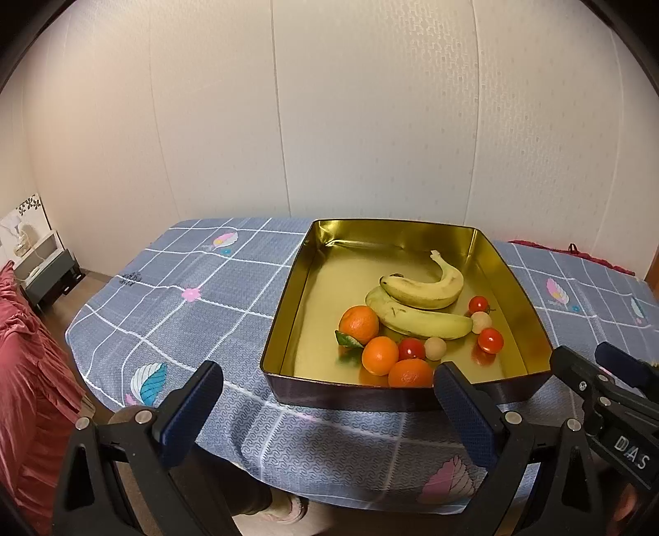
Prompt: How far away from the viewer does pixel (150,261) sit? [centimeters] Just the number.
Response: 44.4

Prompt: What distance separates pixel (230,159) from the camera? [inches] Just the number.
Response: 20.5

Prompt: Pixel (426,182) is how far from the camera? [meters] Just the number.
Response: 0.448

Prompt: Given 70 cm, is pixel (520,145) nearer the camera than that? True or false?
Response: True.

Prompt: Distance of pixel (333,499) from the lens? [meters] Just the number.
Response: 0.168

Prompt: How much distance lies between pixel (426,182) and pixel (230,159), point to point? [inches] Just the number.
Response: 17.6

